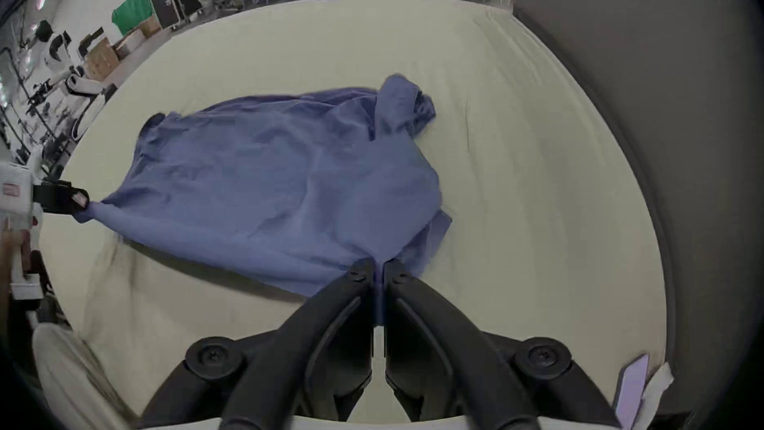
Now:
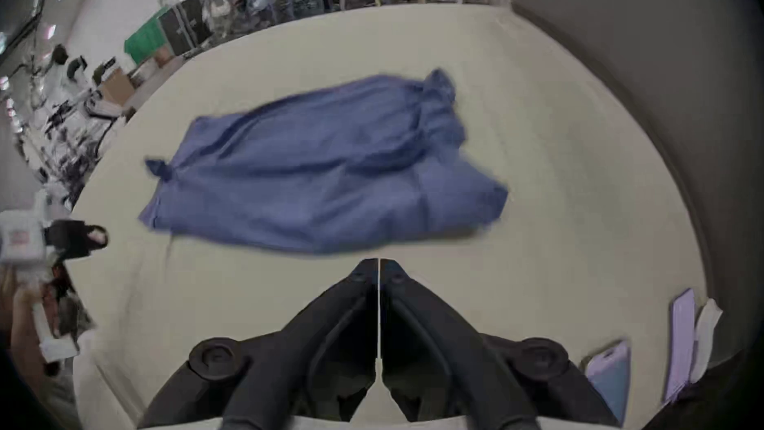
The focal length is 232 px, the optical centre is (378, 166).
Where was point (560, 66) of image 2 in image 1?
[560, 89]
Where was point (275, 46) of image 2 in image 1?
[252, 35]
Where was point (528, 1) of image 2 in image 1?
[530, 7]
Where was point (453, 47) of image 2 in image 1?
[443, 55]
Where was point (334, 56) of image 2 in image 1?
[309, 55]
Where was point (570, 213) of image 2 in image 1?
[539, 284]
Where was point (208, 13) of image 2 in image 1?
out of view
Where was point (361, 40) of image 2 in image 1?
[342, 36]
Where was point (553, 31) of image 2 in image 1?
[556, 44]
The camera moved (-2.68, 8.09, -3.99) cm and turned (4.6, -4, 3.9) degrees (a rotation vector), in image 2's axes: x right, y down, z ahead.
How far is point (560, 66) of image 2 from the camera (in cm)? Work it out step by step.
Match in image 1: (560, 89)
Lens distortion: too large to triangulate
Depth by eye ≈ 44.6 cm
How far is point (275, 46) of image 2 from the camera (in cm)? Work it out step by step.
Match in image 1: (252, 35)
Lens distortion: too large to triangulate
Depth by eye ≈ 74.4 cm
